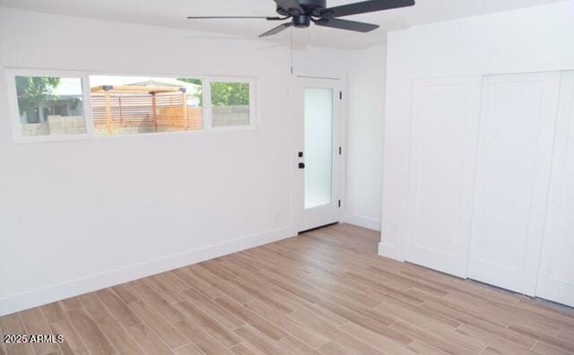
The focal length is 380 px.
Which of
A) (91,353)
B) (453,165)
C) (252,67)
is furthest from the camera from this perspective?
(252,67)

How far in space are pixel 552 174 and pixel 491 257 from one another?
1014 mm

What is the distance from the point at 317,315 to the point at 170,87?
9.41ft

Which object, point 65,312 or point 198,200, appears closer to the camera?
point 65,312

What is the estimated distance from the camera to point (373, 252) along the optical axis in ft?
16.0

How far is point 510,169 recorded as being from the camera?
3686mm

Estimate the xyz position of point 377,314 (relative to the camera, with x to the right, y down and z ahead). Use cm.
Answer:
(81, 123, 340)

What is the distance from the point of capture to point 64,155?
357 cm

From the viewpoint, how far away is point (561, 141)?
133 inches

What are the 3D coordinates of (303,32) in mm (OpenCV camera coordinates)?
(193, -1684, 4414)

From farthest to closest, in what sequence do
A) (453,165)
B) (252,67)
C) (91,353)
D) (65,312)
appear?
1. (252,67)
2. (453,165)
3. (65,312)
4. (91,353)

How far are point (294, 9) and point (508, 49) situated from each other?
93.9 inches

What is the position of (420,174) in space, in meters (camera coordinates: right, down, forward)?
(1.52, -0.04, 4.34)

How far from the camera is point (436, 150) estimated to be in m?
4.18

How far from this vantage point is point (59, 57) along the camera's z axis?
347 centimetres

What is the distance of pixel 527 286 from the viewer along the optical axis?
3.67m

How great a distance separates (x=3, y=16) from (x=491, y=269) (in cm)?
508

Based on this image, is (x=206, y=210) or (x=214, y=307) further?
(x=206, y=210)

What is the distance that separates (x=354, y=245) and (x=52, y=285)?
11.5ft

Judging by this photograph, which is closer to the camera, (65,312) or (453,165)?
(65,312)

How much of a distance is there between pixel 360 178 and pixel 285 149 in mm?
1386

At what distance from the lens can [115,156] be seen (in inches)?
152

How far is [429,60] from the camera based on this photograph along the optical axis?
4.11m
